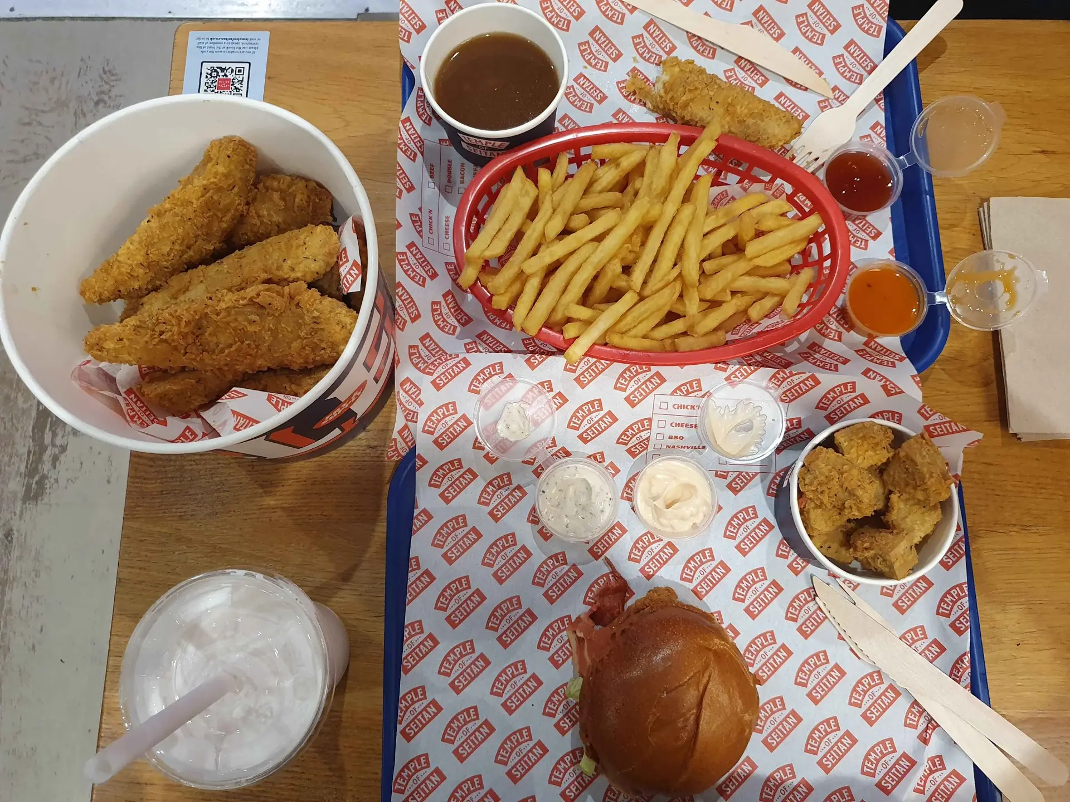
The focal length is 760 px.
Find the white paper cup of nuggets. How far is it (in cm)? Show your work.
Location: (872, 503)
Endpoints: (791, 475), (953, 531)
Apparent span = sqrt((953 - 791)^2 + (531 - 475)^2) = 171 px
Actual span ≈ 9.3 cm
Distance from the camera = focal length * actual span / apparent span = 760 * 9.3 / 171 = 41.3 cm
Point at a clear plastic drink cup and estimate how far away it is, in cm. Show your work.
Location: (241, 648)
Endpoints: (147, 755), (311, 601)
Apparent span = sqrt((311 - 147)^2 + (755 - 601)^2) = 225 px
Actual span ≈ 11.4 cm
Distance from the camera = focal length * actual span / apparent span = 760 * 11.4 / 225 = 38.5 cm
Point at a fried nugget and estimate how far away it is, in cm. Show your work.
Location: (232, 333)
Endpoints: (84, 343), (354, 322)
Apparent span = sqrt((354 - 84)^2 + (343 - 322)^2) = 271 px
Actual span ≈ 13.4 cm
Distance from the camera = focal length * actual span / apparent span = 760 * 13.4 / 271 = 37.6 cm
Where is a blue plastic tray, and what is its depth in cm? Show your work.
Location: (906, 212)
Endpoints: (401, 67), (936, 233)
Apparent span = sqrt((936 - 401)^2 + (233 - 67)^2) = 560 px
Actual span ≈ 36.2 cm
Distance from the camera = focal length * actual span / apparent span = 760 * 36.2 / 560 = 49.1 cm
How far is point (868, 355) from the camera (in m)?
0.46
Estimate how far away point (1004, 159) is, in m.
0.49
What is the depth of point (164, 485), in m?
0.45
